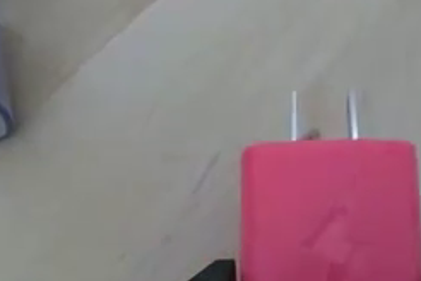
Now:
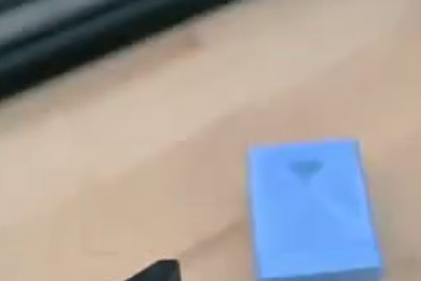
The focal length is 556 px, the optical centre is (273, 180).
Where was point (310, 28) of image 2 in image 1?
out of view
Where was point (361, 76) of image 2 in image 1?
out of view
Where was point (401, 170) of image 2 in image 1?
out of view
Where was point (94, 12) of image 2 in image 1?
out of view
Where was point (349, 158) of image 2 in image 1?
out of view
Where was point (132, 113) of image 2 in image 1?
out of view
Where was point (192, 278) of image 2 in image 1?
out of view
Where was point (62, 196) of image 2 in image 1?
out of view
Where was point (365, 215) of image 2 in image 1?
out of view
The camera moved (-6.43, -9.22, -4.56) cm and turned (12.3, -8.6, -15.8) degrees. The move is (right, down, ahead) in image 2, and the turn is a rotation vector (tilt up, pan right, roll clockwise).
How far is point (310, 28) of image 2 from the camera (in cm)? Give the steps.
Same point in image 1: out of view, so can't triangulate
Depth by eye ≈ 29.0 cm
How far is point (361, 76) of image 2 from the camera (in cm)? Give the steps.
Same point in image 1: out of view, so can't triangulate
Depth by eye ≈ 27.3 cm
